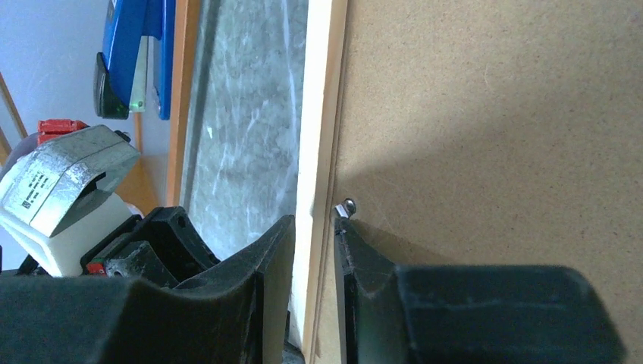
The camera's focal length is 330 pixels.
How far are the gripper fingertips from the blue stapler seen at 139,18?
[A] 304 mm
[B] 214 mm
[B]
